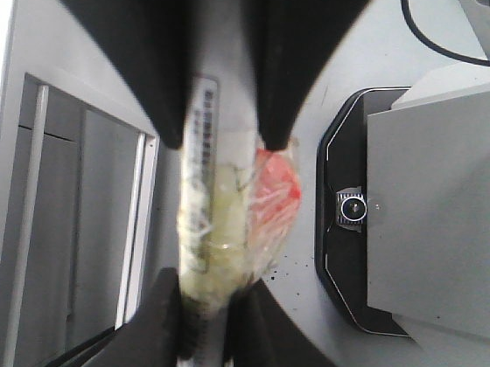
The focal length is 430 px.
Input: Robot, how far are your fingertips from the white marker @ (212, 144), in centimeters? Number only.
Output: 5
